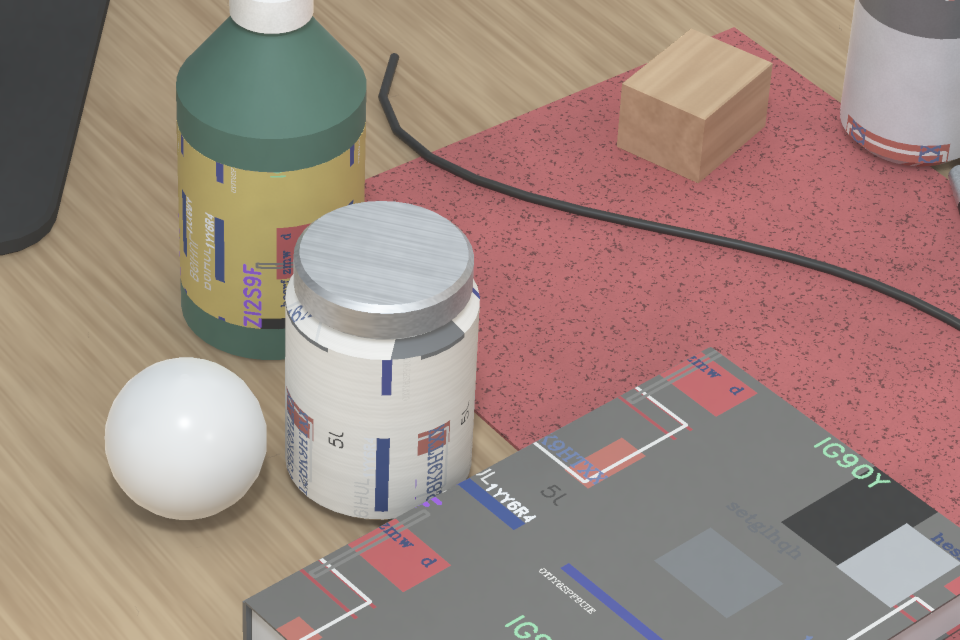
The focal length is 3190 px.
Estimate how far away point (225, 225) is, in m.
1.161
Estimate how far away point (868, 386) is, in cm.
119.9
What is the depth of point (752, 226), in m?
1.273
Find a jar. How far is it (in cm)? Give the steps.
Pixel: (380, 359)
Opposite edges: (382, 201), (382, 519)
Span in the image = 519 - 201 = 318 px
Real span: about 11.2 cm
Depth = focal length * real span / span in the image = 3190 * 11.2 / 318 = 112.4 cm
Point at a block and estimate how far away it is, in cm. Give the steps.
Pixel: (694, 105)
Opposite edges: (666, 168), (720, 41)
Span in the image = sqrt((720 - 666)^2 + (168 - 41)^2) = 138 px
Real span: about 6.0 cm
Depth = focal length * real span / span in the image = 3190 * 6.0 / 138 = 138.7 cm
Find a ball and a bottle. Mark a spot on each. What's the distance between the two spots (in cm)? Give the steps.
Ball: pixel (185, 438), depth: about 109.2 cm
Bottle: pixel (261, 165), depth: about 113.9 cm
Gap in the image plane: about 9.8 cm
Depth gap = 113.9 - 109.2 = 4.7 cm
Straight-line distance = sqrt(gap in the image plane^2 + depth gap^2) = sqrt(9.8^2 + 4.7^2) = 10.9 cm
